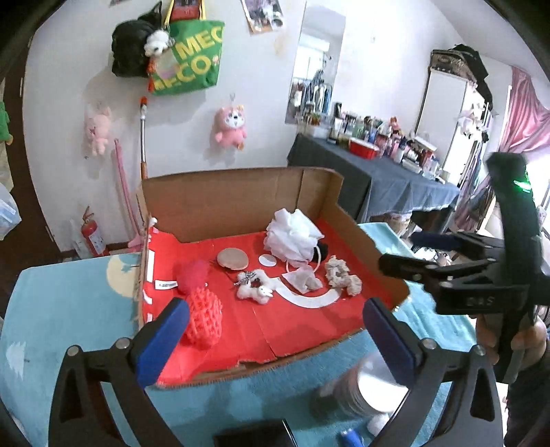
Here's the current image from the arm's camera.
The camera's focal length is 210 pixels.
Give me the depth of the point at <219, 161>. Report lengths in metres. 1.167 m
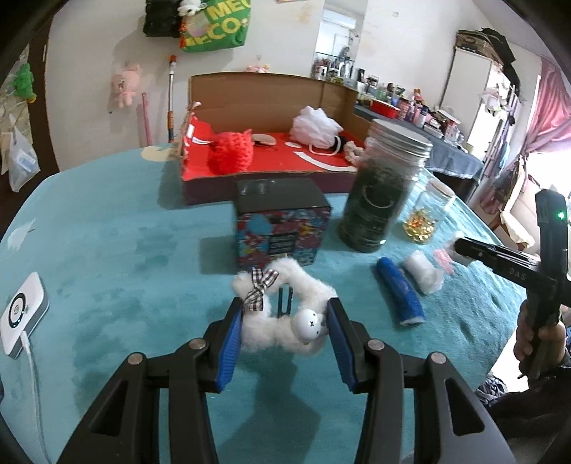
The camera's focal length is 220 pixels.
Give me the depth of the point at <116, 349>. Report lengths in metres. 0.112 m
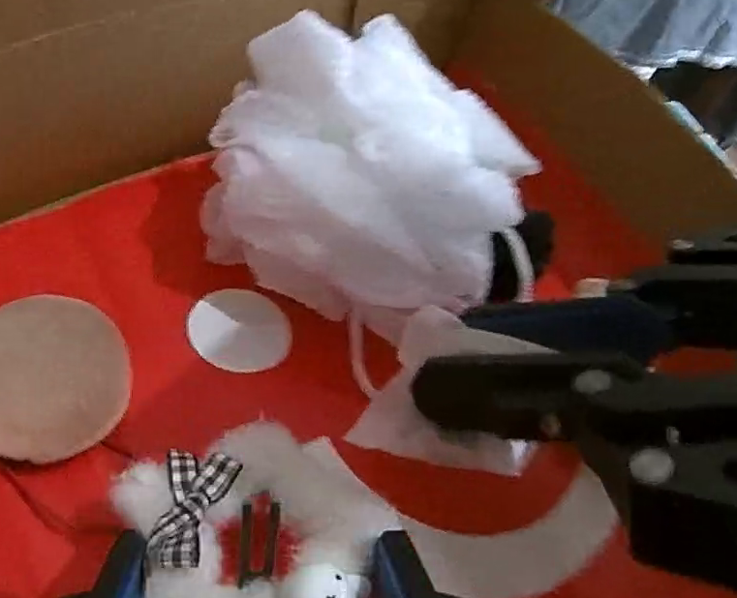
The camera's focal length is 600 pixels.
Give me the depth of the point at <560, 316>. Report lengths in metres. 0.140 m
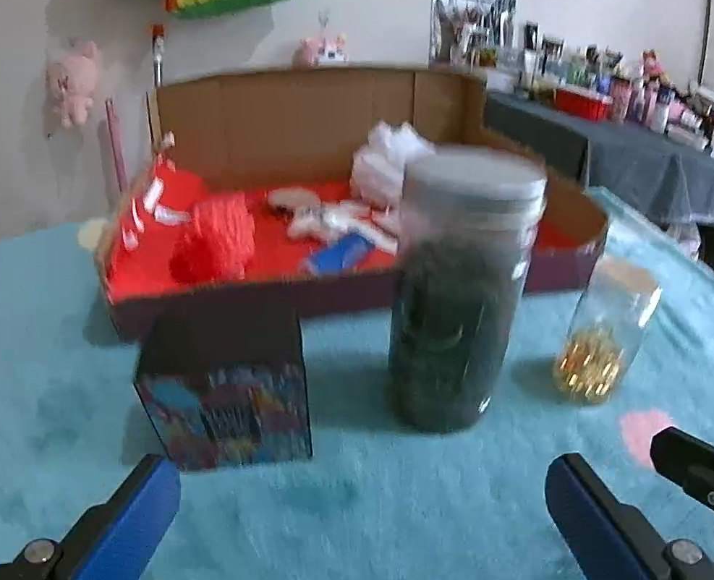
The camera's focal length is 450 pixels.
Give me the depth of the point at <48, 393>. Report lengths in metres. 0.223 m
